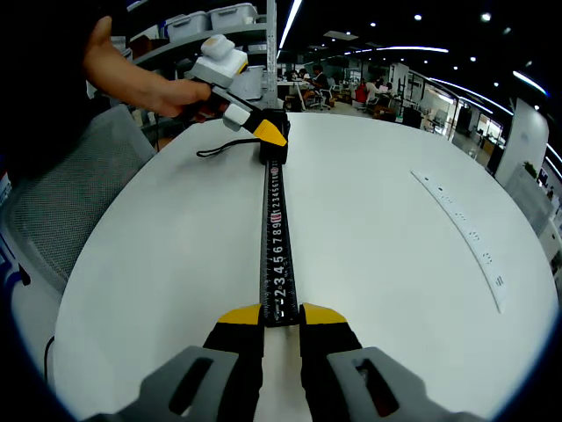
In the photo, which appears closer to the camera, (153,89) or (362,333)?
(362,333)

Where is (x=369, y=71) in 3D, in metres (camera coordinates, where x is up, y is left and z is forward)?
(4.676, -2.695, 4.106)

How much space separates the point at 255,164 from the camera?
0.970ft

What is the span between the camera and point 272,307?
115 mm

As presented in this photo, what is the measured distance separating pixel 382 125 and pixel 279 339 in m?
0.727

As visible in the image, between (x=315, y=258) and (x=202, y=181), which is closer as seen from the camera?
(x=315, y=258)

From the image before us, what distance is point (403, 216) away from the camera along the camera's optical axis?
8.11 inches

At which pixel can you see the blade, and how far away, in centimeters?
[277, 236], 16.2 centimeters

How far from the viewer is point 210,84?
7.95 inches

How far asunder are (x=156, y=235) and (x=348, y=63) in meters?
6.704

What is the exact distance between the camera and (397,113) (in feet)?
11.583

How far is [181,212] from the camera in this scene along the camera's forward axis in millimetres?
213

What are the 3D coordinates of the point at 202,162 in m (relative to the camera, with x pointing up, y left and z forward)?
(0.105, 0.155, 0.315)

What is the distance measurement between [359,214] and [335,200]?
0.120 ft

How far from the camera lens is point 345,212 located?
21.2 cm

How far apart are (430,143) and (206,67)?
2.361 ft

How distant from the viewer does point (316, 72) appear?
144.47 inches

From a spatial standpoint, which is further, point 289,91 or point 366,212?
point 289,91
